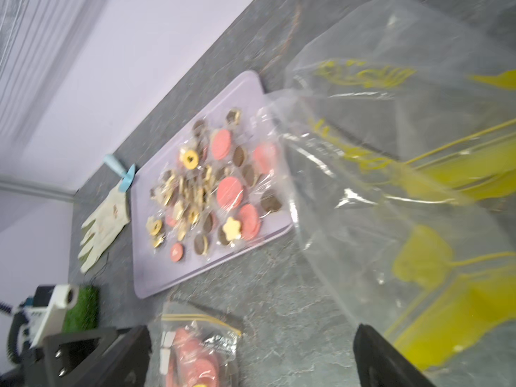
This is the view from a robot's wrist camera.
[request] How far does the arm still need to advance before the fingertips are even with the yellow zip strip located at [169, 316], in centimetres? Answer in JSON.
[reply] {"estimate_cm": 22.7}
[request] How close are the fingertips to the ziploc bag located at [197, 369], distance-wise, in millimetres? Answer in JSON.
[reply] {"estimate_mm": 272}
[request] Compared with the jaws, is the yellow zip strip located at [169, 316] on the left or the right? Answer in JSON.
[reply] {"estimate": "left"}
